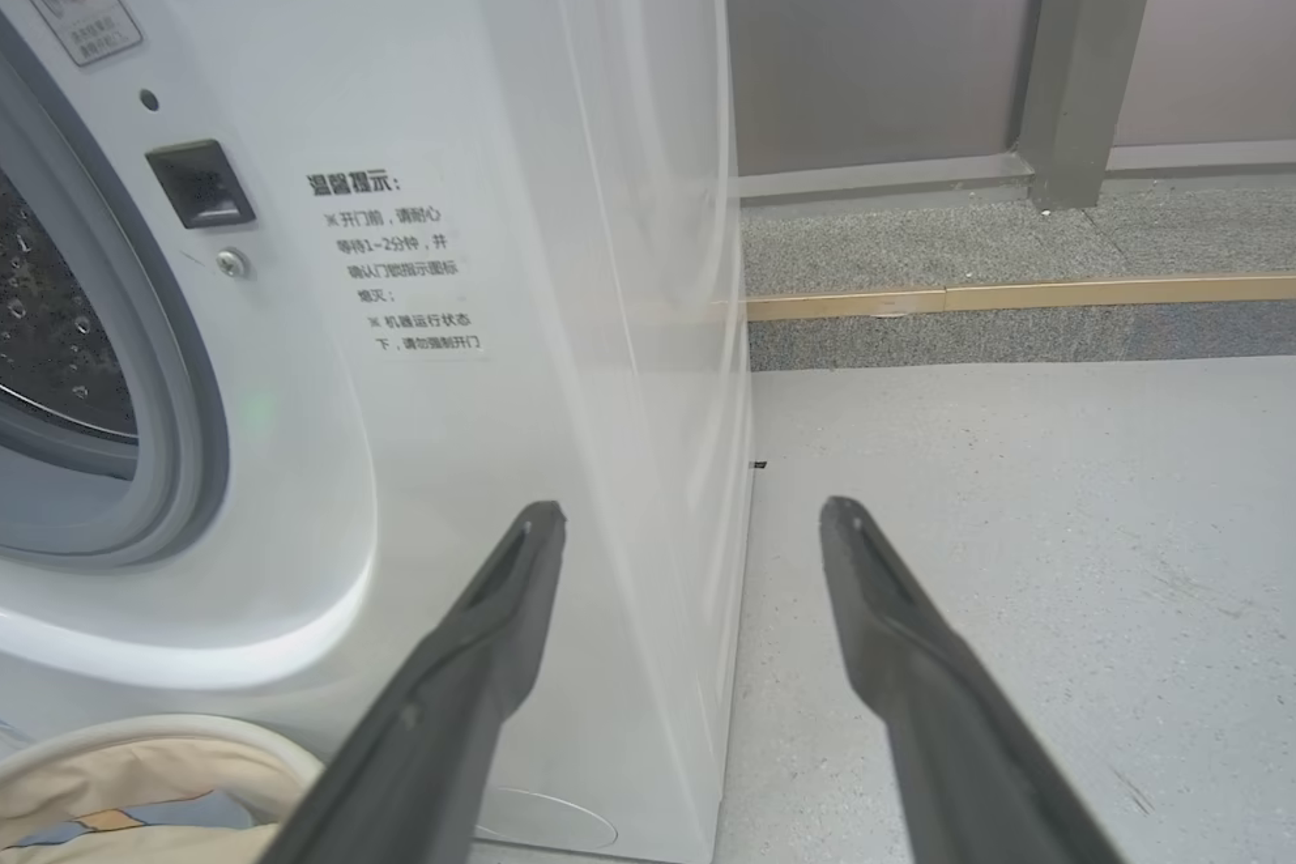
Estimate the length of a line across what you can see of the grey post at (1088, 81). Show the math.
True size ≈ 13.6 cm
Edge pixels: (1028, 73), (1125, 86)
Apparent size = √((1125 - 1028)² + (86 - 73)²) = 98 px
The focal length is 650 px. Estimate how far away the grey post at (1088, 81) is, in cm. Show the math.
Depth = focal length · true size / apparent size = 650 · 13.6 / 98 = 90.2 cm
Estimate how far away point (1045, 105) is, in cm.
94.4
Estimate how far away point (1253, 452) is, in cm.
70.6
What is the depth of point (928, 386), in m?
0.869
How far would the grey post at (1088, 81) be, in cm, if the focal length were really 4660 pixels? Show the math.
Depth = focal length · true size / apparent size = 4660 · 13.6 / 98 = 646.7 cm
